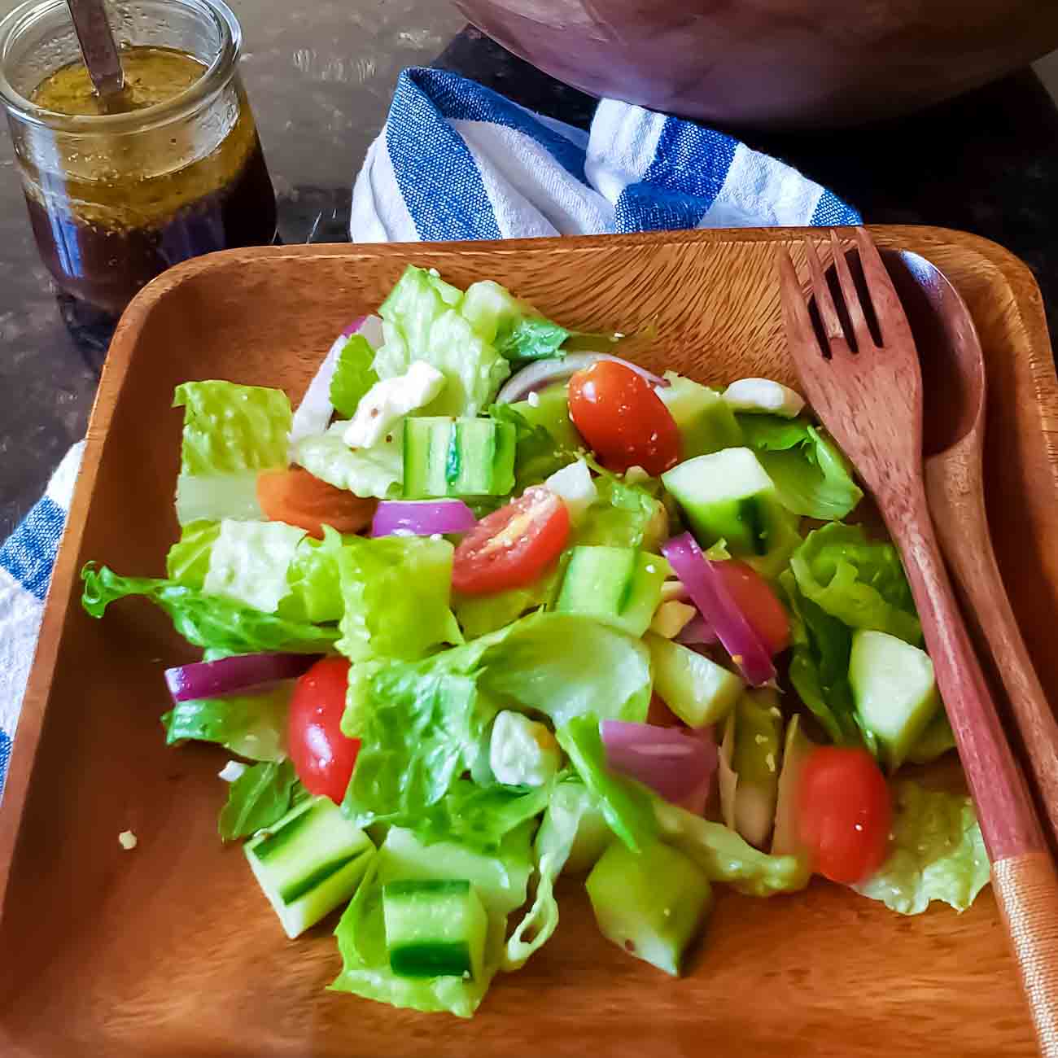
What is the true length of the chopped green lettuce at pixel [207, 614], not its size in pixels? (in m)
0.062 m
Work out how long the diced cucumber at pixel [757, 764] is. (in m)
0.036 m
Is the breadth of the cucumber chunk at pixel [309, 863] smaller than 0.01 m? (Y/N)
N
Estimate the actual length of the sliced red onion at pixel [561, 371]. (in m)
0.046 m
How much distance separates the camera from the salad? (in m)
0.409 m
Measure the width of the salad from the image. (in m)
0.215 m
